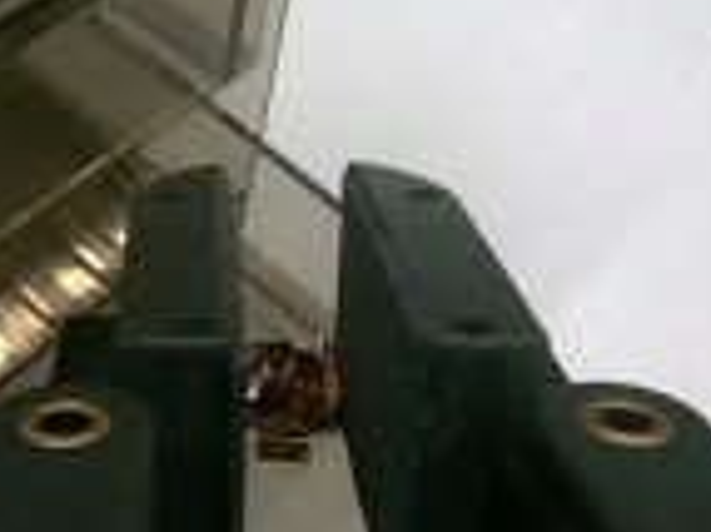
Checking: how far is the spot at pixel [668, 444] from my camera right now? I need it in centimetres. Use a full sentence. Answer: From the lens, the spot at pixel [668, 444] is about 7.7 cm away.
Please verify whether the lens is less than 20 cm from the small brownish bead seen at [295, 390]. Answer: yes
Figure out whether the spot at pixel [87, 111] or the spot at pixel [325, 395] is nearer the camera. Use a full sentence. Answer: The nearer to the camera, of the spot at pixel [325, 395] and the spot at pixel [87, 111], is the spot at pixel [325, 395].
Estimate the extra distance from the camera to the spot at pixel [678, 77] compared with the spot at pixel [96, 12]. I need it in centimetres. Use a full sentence. Answer: The depth offset of the spot at pixel [678, 77] relative to the spot at pixel [96, 12] is 11.4 cm.
What's the 3D distance the spot at pixel [325, 395] to the small brownish bead seen at [295, 390]? I need it in centimetres. Use a full sentence. Answer: Measured in 3D, the distance from the spot at pixel [325, 395] to the small brownish bead seen at [295, 390] is 0.3 cm.
Work out how far the spot at pixel [678, 77] is from the spot at pixel [673, 335]. I need it in centimetres. Use a full sentence. Answer: Going straight from the spot at pixel [678, 77] to the spot at pixel [673, 335] covers 6.3 cm.
What distance is the spot at pixel [673, 335] from the camera at? I need it in centimetres. Use a full sentence. Answer: The camera sees the spot at pixel [673, 335] at a depth of 18.3 cm.
How far away from the viewer does the spot at pixel [564, 345] sit? I need it in centimetres. Use a full sentence. Answer: The camera sees the spot at pixel [564, 345] at a depth of 17.7 cm.
